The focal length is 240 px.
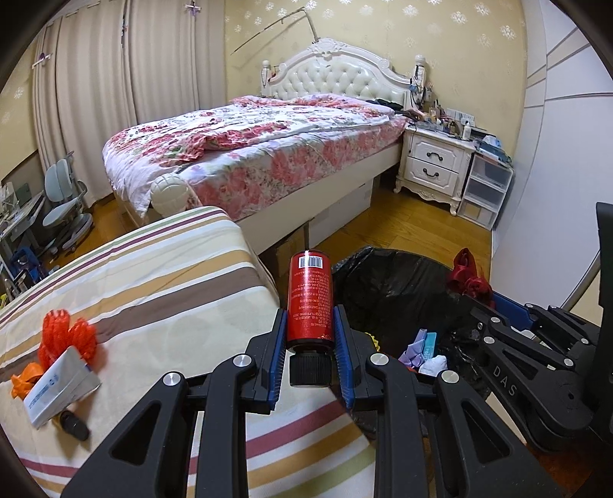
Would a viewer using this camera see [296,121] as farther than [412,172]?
No

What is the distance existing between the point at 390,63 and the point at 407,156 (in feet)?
3.114

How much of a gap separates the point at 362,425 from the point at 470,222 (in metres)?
1.797

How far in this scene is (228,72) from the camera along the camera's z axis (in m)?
2.297

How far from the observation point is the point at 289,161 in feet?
2.426

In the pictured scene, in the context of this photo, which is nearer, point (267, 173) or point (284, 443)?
point (284, 443)

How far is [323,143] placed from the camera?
83.1 cm

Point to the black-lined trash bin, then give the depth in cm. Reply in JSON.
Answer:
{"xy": [383, 284], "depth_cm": 35.5}

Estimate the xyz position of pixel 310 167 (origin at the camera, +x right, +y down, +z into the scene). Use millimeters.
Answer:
(1, -337, 844)

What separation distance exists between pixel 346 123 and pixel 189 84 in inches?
94.35

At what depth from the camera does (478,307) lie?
13.4cm

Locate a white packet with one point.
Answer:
(58, 389)

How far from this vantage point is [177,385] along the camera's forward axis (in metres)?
0.058

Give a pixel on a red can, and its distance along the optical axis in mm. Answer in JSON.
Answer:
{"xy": [309, 297], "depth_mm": 110}

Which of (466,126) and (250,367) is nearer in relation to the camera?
(250,367)

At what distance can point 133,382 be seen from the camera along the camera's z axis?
127 mm

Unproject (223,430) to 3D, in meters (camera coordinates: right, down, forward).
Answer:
(-0.022, 0.044, 0.045)

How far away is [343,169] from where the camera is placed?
1040 mm

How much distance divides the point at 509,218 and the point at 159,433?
1.712 metres

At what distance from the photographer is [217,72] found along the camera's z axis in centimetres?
216.4

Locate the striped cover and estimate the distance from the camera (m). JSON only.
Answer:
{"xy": [153, 291], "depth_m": 0.200}
